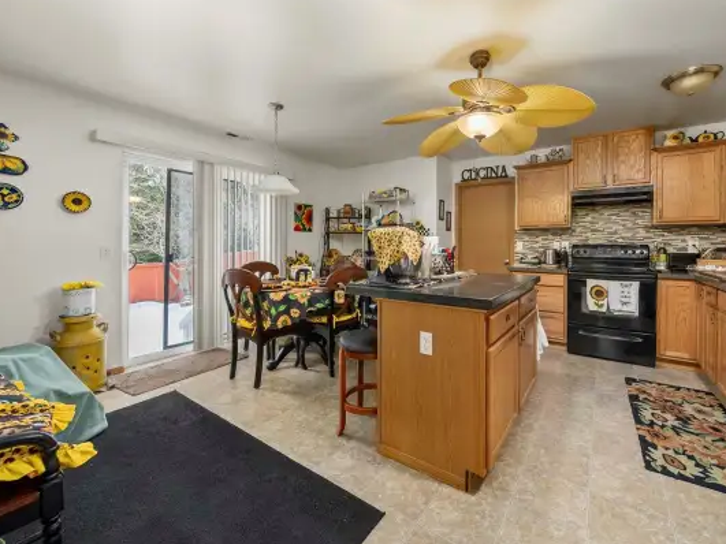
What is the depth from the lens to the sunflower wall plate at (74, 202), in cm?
274.6
